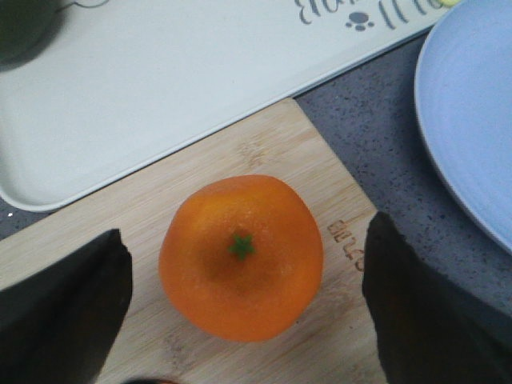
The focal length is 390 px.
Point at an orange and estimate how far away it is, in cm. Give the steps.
Pixel: (241, 263)
Edges: (191, 322), (294, 191)
Apparent size = √((294 - 191)² + (322 - 191)²) = 167 px
Real size ≈ 7.1 cm
Distance from the camera = focal length · real size / apparent size = 390 · 7.1 / 167 = 16.6 cm
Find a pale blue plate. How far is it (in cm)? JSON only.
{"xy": [462, 92], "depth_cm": 26.5}
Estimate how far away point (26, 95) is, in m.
0.277
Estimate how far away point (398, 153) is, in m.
0.253
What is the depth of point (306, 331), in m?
0.198
